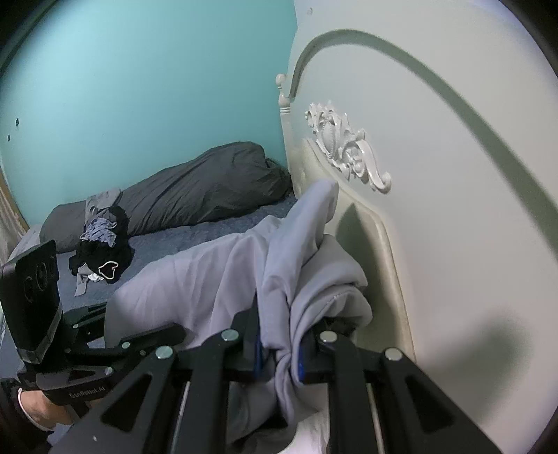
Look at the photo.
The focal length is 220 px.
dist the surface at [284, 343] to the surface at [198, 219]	872 mm
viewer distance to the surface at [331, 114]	278 mm
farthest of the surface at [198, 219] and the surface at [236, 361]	the surface at [198, 219]
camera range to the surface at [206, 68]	715 mm
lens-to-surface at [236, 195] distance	813 mm
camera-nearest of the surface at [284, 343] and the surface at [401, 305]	the surface at [284, 343]
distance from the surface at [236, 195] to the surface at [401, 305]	737 mm
